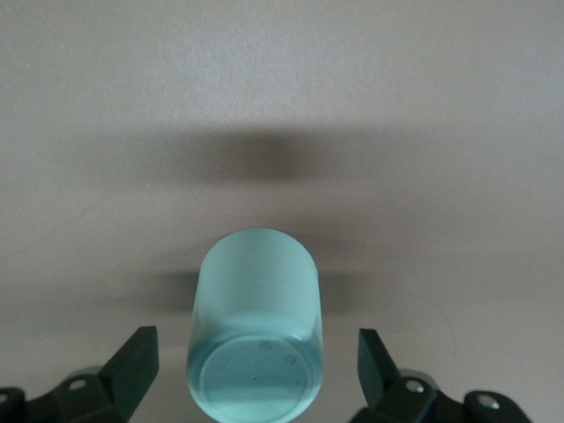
Camera-to-pale mint-green cup located at [256, 330] range? Answer in a sentence.
=> The scene depth at the pale mint-green cup located at [256, 330] is 5.1 in.
Camera-to-point [500, 189] range? Answer in a sentence.
=> The scene depth at point [500, 189] is 8.3 in.
Camera-to-point [115, 149] range? Answer in a sentence.
=> The scene depth at point [115, 149] is 7.5 in.
